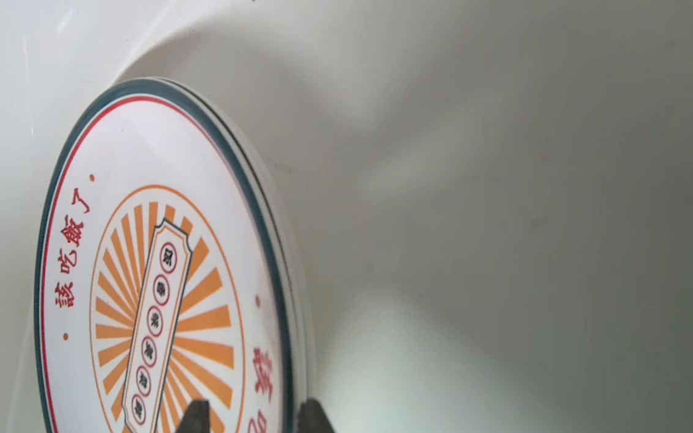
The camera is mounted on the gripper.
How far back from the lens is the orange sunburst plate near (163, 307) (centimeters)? Close to 15.2 cm.
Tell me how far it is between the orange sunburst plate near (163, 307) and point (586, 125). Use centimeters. Looks like 14.0 cm.
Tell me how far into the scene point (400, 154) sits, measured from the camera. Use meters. Looks like 0.118 m.
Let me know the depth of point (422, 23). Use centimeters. Close to 11.3 cm.
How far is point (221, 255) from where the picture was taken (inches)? It's 5.2 in away.
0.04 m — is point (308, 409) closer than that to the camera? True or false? false
